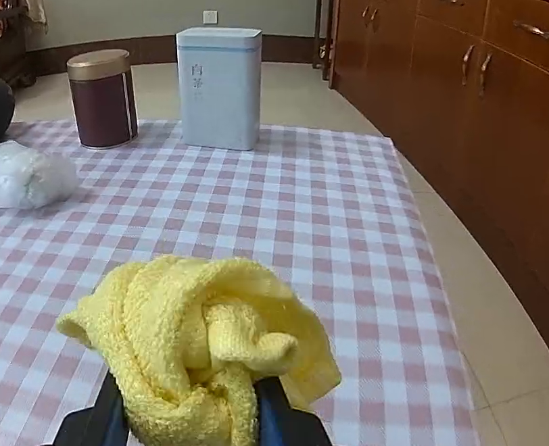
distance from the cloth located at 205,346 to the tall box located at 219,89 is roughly 0.347 m
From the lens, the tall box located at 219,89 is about 0.402 m away.
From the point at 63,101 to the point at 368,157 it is 1.943 m.
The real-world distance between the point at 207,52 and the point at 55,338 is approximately 0.299 m.
